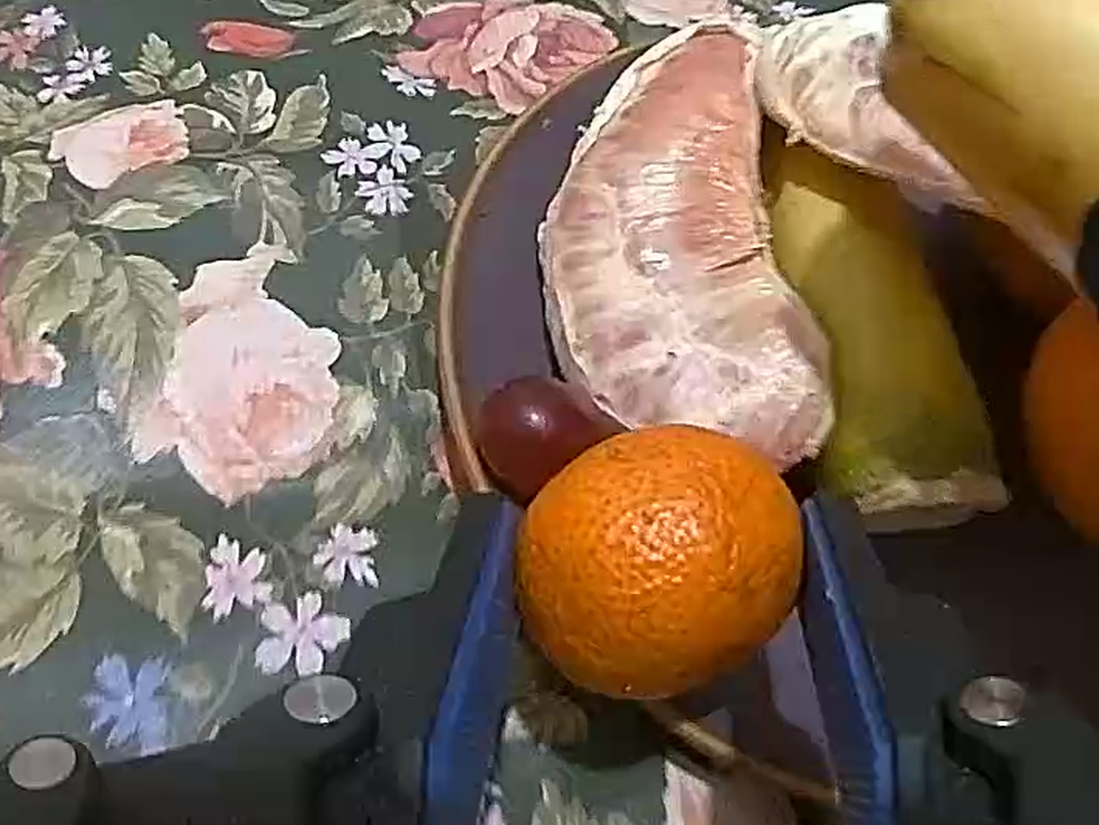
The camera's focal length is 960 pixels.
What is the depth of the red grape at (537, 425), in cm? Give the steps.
Actual size ≈ 1.9 cm
Edge pixels: (486, 465), (579, 394)
Size in pixels = √((579 − 486)² + (465 − 394)²) = 117 px
Depth = focal length × actual size ÷ size in pixels = 960 × 1.9 ÷ 117 = 15.6 cm
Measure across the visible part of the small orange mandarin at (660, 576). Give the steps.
Actual size ≈ 3.3 cm
Edge pixels: (660, 427), (660, 700)
Size in pixels = 700 − 427 = 273 px
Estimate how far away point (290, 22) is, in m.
0.265
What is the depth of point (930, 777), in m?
0.071
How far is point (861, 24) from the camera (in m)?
0.185
